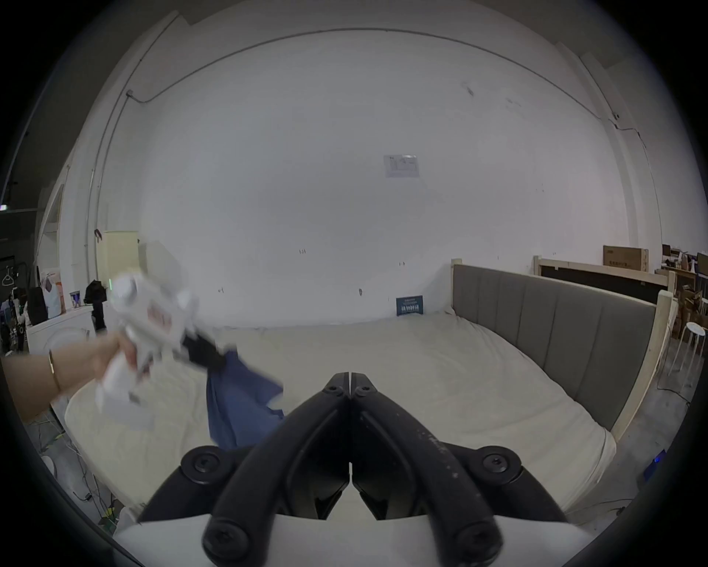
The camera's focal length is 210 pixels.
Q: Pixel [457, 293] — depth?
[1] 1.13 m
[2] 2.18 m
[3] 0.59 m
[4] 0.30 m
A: 1
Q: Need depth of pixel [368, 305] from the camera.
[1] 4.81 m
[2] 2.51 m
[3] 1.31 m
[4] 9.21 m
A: 3
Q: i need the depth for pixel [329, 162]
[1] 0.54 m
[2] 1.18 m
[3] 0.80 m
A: 2
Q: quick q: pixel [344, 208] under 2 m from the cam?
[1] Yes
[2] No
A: 1
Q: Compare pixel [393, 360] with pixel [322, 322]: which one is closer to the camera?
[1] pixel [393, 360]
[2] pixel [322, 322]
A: 1
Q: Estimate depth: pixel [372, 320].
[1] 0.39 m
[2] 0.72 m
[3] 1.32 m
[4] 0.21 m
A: 3
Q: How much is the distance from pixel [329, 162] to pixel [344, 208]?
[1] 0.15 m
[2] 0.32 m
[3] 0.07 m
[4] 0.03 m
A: 2
